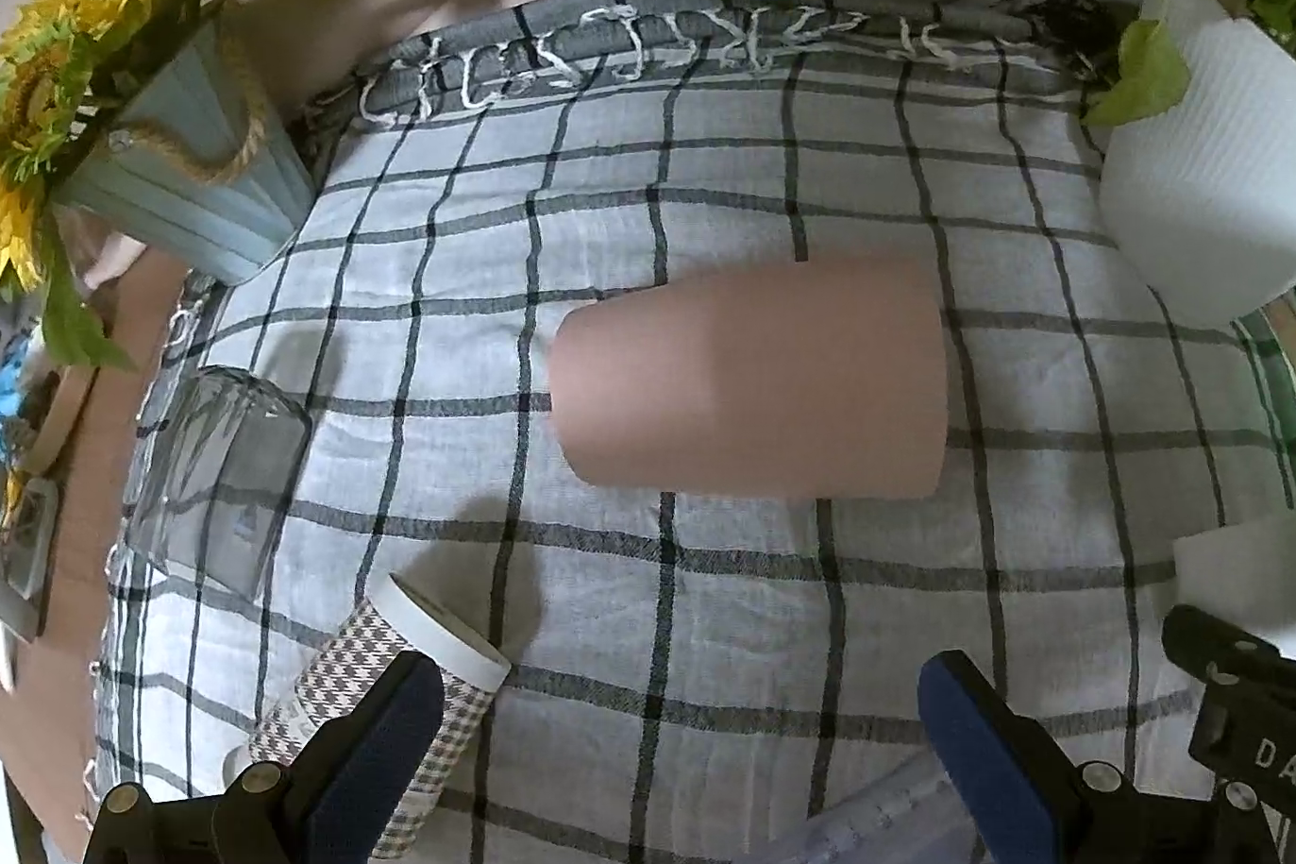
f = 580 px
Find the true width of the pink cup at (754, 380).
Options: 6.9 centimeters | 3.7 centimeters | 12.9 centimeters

6.9 centimeters

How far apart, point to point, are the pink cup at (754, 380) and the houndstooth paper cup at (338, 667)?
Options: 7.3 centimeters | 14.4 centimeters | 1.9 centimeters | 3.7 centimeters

14.4 centimeters

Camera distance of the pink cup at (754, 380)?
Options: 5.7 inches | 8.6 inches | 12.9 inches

5.7 inches

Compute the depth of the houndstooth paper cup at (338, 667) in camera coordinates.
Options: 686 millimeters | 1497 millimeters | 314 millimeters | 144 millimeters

144 millimeters

